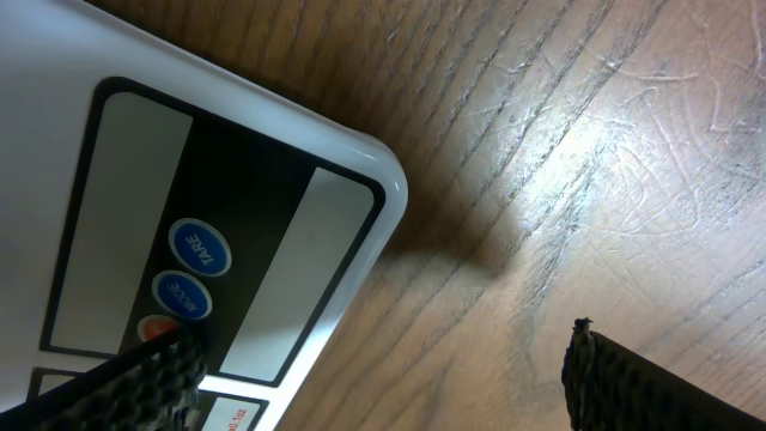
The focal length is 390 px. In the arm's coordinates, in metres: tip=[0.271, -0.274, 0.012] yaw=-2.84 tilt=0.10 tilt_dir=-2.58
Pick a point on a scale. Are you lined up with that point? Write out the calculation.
Scale: pixel (204, 207)
Going straight down, the gripper lands at: (375, 296)
Error right in the image ~ -0.036 m
Error up in the image ~ 0.039 m
Image right, in the arm's axes = (cos(yaw), sin(yaw)) = (cos(-2.84), sin(-2.84)) = (-0.955, -0.297)
Image up, in the arm's axes = (-sin(yaw), cos(yaw)) = (0.297, -0.955)
Move = error right * image right + error up * image up = -0.036 * (-0.955, -0.297) + 0.039 * (0.297, -0.955) = (0.046, -0.027) m
Target = tip + move = (0.271, -0.274) + (0.046, -0.027) = (0.317, -0.301) m
Distance to move = sqrt(0.046**2 + (-0.027)**2) = 0.053 m
Lined up (within 0.02 m)? 0.053 >= 0.02, so no
